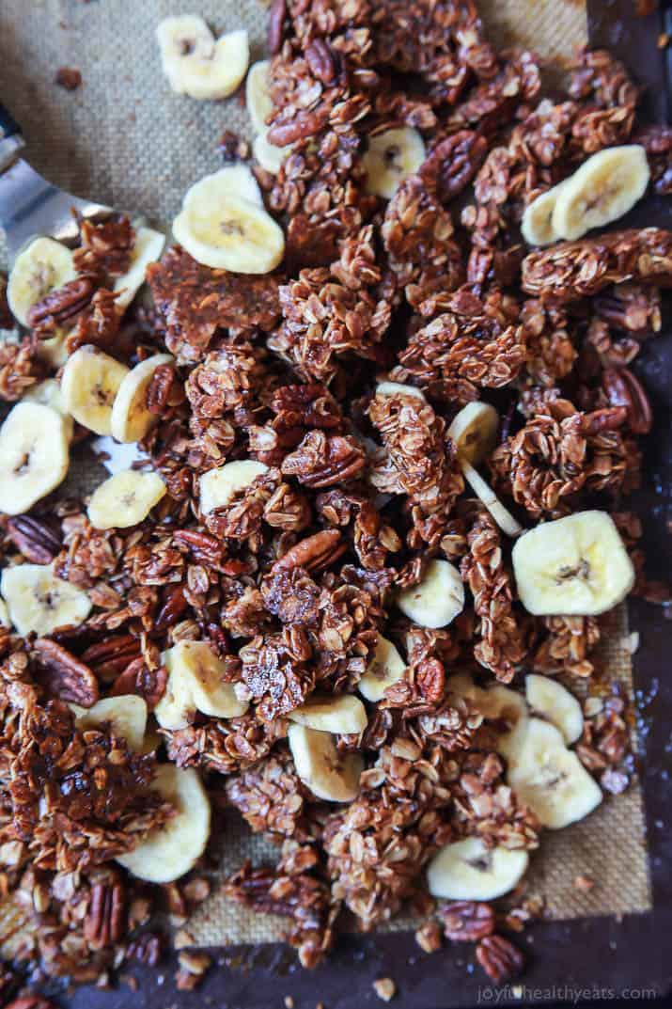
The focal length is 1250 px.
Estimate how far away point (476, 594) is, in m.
0.387
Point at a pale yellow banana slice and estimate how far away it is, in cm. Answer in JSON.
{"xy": [572, 566], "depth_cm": 39.6}
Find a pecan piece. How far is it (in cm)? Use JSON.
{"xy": [325, 460], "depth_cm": 37.5}
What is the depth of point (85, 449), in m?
0.421
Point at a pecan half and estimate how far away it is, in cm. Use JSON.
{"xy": [313, 552], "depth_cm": 37.8}
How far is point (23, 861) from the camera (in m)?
0.407
